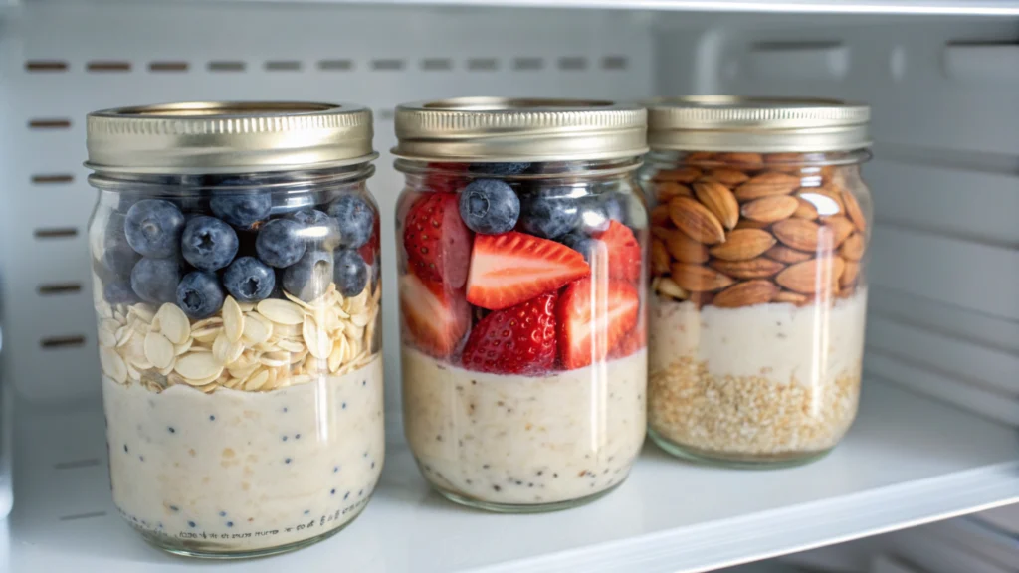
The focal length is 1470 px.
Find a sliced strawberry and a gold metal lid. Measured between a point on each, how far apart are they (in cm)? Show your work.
Sliced strawberry: pixel (518, 269), depth ≈ 44.5 cm
Gold metal lid: pixel (229, 136), depth ≈ 41.2 cm
Difference in the image plane ≈ 8.9 cm
Depth difference = 44.5 − 41.2 = 3.3 cm
Distance = √(difference in the image plane² + depth difference²) = √(8.9² + 3.3²) = 9.5 cm
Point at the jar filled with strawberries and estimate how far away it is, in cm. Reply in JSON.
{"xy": [521, 296], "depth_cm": 44.7}
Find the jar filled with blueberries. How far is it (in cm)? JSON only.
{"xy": [237, 319], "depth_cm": 42.0}
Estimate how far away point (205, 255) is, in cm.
41.3
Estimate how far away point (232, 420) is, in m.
0.430
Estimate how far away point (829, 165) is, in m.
0.496
